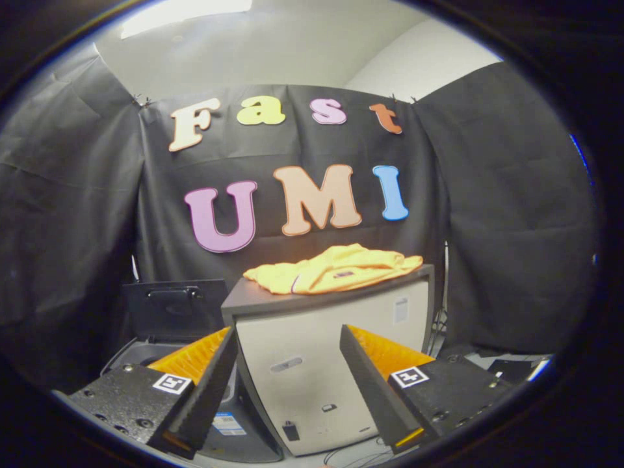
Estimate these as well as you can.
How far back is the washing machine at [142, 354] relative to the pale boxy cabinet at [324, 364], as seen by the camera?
Roughly 59 mm
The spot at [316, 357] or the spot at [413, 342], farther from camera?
The spot at [413, 342]
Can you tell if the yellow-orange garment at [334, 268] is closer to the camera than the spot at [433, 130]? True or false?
True
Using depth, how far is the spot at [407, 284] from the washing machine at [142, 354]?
Roughly 726 mm
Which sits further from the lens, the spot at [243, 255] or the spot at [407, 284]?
The spot at [243, 255]
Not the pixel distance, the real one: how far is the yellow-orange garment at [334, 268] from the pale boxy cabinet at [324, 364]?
Roughly 214 mm
